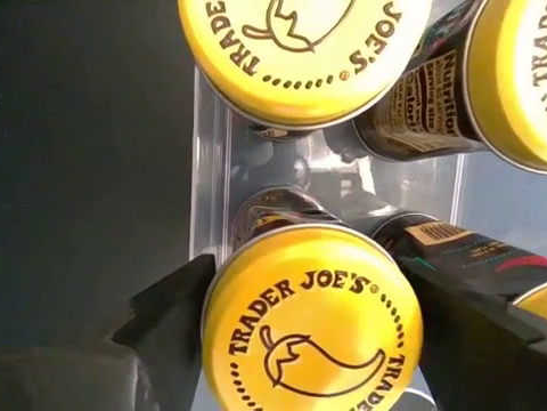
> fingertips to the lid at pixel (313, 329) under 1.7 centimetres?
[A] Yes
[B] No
[B] No
